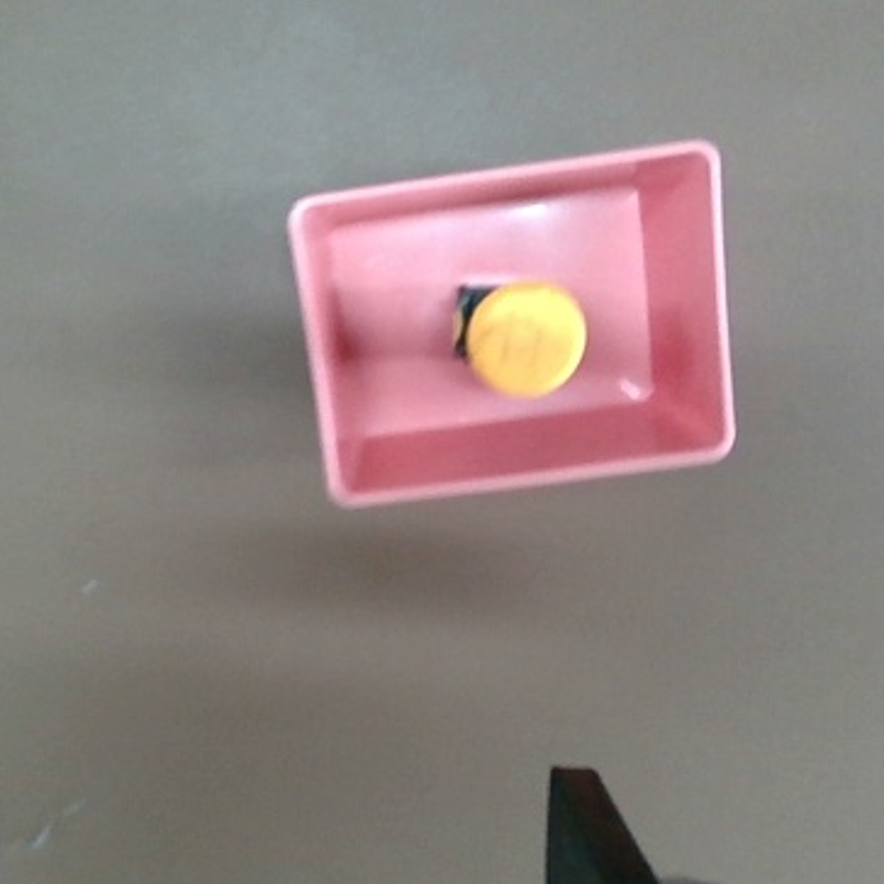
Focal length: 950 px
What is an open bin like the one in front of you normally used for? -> Holding or storing items
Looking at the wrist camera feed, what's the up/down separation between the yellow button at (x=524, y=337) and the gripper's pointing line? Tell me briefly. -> Around 7.8 cm up, I think.
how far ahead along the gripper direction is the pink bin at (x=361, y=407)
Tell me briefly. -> Roughly 24.6 cm ahead of the tips.
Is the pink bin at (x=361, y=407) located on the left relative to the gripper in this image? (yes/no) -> no
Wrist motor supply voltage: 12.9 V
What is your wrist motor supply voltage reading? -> 12.9 V
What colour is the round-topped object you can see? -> Yellow-orange
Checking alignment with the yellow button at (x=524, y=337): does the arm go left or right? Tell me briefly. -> Right, as far as I can tell.
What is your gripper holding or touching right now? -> The gripper doesn't appear to be holding or touching anything.
